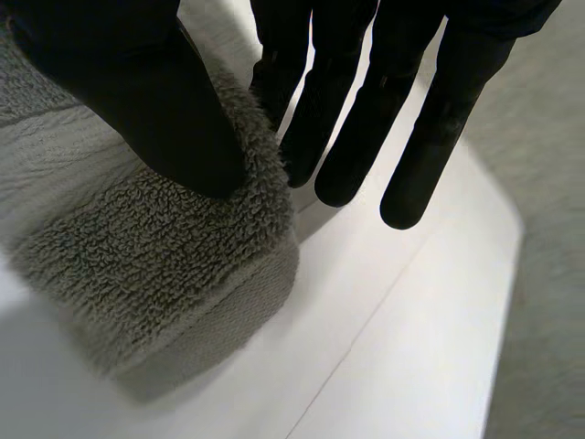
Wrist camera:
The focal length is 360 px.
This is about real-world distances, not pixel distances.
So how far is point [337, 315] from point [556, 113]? Approximately 20.3 inches
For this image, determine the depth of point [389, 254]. Approximately 12.0 inches
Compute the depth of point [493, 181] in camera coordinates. Approximately 23.9 inches
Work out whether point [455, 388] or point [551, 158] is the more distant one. Point [551, 158]
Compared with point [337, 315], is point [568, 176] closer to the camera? No
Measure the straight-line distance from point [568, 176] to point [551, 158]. Approximately 1.4 inches
